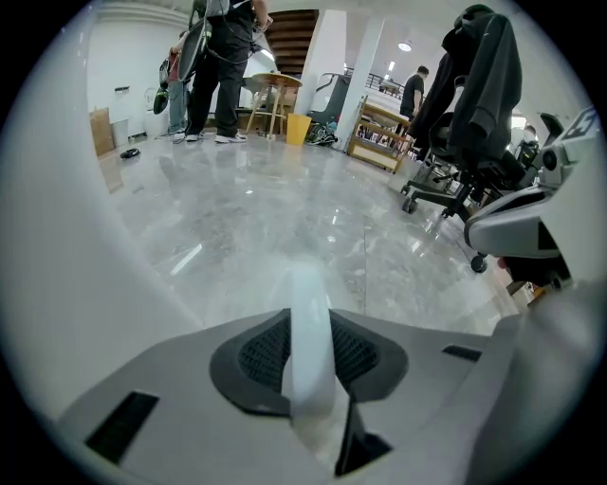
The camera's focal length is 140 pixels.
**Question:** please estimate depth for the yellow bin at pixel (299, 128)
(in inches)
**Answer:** About 44.1 in from the camera.

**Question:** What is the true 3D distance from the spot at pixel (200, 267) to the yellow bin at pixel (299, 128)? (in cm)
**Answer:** Around 144.5 cm.

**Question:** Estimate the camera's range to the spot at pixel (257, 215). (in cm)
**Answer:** Depth: 27.8 cm.

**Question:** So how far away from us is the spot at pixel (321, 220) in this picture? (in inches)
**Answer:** I'd say 12.5 in.

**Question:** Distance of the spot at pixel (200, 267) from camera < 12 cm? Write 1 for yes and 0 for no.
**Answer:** 0

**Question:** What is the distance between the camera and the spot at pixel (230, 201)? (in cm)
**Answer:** 29.6 cm, roughly.

